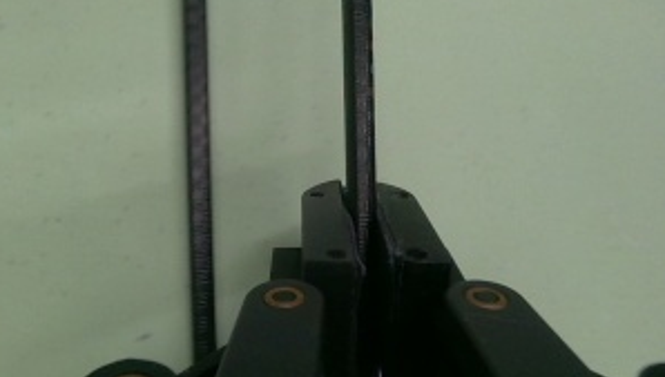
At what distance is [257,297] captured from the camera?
7.2 centimetres

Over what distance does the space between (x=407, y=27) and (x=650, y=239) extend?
0.116 metres

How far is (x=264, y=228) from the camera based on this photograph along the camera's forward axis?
0.368 feet

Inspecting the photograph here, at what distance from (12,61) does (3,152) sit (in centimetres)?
1.9

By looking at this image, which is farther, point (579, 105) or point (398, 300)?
point (579, 105)

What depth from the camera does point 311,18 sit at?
13.2 cm

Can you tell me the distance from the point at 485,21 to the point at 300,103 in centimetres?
7.8

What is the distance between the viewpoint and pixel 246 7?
0.124 metres

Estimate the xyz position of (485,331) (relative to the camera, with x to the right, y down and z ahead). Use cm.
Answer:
(2.1, 2.0, 6.7)

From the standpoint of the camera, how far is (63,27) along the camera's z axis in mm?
102

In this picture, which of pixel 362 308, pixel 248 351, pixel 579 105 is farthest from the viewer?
pixel 579 105

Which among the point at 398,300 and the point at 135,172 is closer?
the point at 398,300

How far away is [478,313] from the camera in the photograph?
71 mm

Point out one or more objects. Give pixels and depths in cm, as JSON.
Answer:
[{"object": "held chopstick", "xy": [358, 83], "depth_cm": 9.4}]

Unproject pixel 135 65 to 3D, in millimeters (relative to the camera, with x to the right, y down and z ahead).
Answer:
(-44, -27, 107)

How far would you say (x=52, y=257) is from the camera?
90 millimetres

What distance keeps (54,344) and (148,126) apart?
4.9 cm

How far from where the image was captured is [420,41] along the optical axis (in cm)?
14.9
